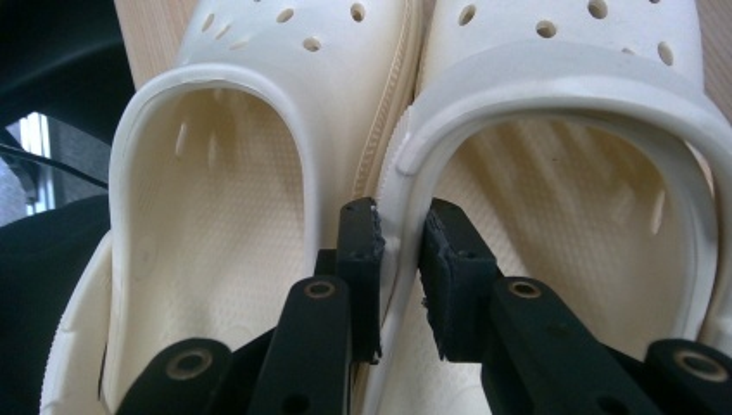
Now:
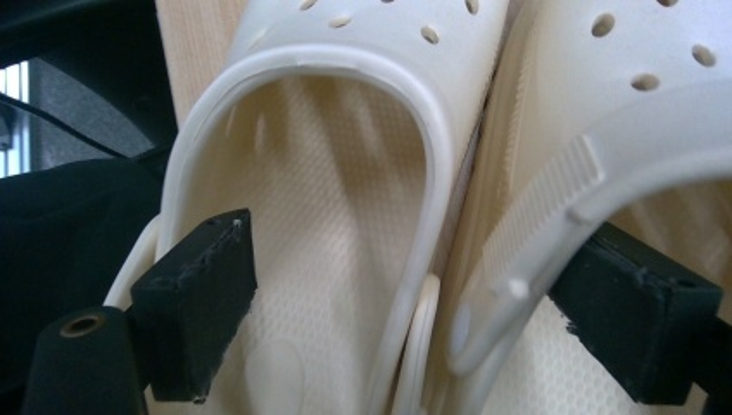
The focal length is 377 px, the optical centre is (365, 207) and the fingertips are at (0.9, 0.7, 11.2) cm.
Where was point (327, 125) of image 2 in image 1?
[267, 135]
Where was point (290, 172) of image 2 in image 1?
[239, 180]
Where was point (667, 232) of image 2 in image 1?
[577, 191]
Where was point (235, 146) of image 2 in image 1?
[188, 162]
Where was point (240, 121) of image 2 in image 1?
[192, 140]
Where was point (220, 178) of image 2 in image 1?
[172, 192]
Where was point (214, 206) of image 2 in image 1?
[169, 217]
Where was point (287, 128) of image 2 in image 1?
[235, 142]
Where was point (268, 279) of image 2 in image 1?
[224, 274]
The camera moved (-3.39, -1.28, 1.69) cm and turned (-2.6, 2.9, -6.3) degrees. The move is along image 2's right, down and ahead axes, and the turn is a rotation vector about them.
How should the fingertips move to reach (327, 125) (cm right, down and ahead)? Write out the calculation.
In image 1: (267, 135)
Lens distortion: small
With the camera's turn undone = (267, 135) rotated by (2.6, -2.9, 6.3) degrees = (255, 104)
Parallax in x = 255 - 327 = -72 px
Pixels from centre = 255 - 365 = -110 px
Depth = (focal length × move right - pixels from centre × move ahead) / parallax = (377 × (-3.39) - (-110) × 1.69) / (-72) = (-1278.03 - (-185.9)) / (-72) = -1092.13 / (-72) = 15.2 cm
Right of the camera = (x - centre x) × depth / focal length = (327 - 365) × 15.2 / 377 = -1.5 cm
Down from the camera = (y - centre y) × depth / focal length = (125 - 207) × 15.2 / 377 = -3.3 cm
Offset = (right, down, depth) - fingertips = (-1.5, -3.3, 15.2) - (0.9, 0.7, 11.2) = (-2.4, -4.0, 4.0) cm
Would closing now pinch that exact spot? no
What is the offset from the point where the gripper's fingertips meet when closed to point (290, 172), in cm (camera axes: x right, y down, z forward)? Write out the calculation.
In image 1: (239, 180)
Lens distortion: small
With the camera's turn undone = (239, 180) rotated by (2.6, -2.9, 6.3) degrees = (222, 147)
Parallax in x = 222 - 290 = -68 px
Pixels from centre = 222 - 365 = -143 px
Depth = (focal length × move right - pixels from centre × move ahead) / parallax = (377 × (-3.39) - (-143) × 1.69) / (-68) = (-1278.03 - (-241.67)) / (-68) = -1036.36 / (-68) = 15.2 cm
Right of the camera = (x - centre x) × depth / focal length = (290 - 365) × 15.2 / 377 = -3.0 cm
Down from the camera = (y - centre y) × depth / focal length = (172 - 207) × 15.2 / 377 = -1.4 cm
Offset = (right, down, depth) - fingertips = (-3.0, -1.4, 15.2) - (0.9, 0.7, 11.2) = (-3.9, -2.1, 4.0) cm
Would closing now pinch that exact spot? no
